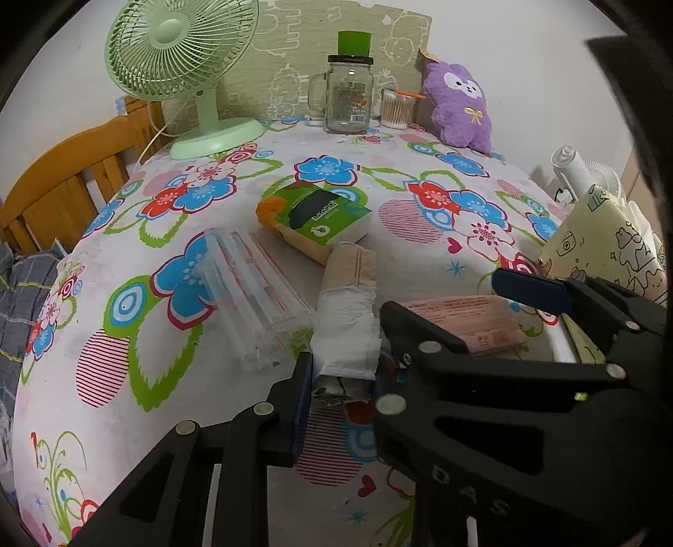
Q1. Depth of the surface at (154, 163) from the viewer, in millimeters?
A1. approx. 315mm

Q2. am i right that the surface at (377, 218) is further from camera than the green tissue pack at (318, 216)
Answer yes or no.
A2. yes

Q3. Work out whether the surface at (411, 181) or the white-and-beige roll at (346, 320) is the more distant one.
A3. the surface at (411, 181)

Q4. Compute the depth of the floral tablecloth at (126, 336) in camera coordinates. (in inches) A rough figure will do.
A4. approx. 5in

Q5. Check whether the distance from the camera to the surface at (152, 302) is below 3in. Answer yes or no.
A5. no

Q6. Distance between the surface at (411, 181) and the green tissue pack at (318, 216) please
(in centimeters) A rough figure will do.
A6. approx. 15cm

